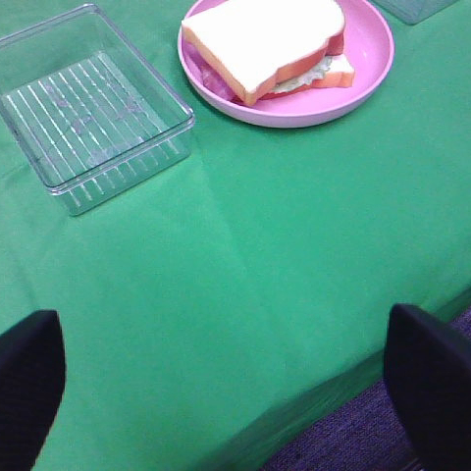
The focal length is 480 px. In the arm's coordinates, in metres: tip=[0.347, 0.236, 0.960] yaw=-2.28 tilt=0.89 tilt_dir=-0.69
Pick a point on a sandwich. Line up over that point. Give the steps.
Sandwich: at (262, 49)
Going straight down, the gripper lands at: (220, 439)
Offset right in the picture ~ 0.036 m
Offset up in the picture ~ 0.331 m
Picture right, in the arm's axes = (cos(yaw), sin(yaw)) = (cos(-2.28), sin(-2.28)) = (-0.651, -0.759)
Picture up, in the arm's axes = (-sin(yaw), cos(yaw)) = (0.759, -0.651)
Move = offset right * picture right + offset up * picture up = 0.036 * (-0.651, -0.759) + 0.331 * (0.759, -0.651) = (0.228, -0.243) m
Goal = tip + move = (0.347, 0.236) + (0.228, -0.243) = (0.575, -0.007) m
Distance to move = sqrt(0.228**2 + (-0.243)**2) = 0.333 m
Lined up before the move (within 0.02 m)? 0.333 >= 0.02, so no
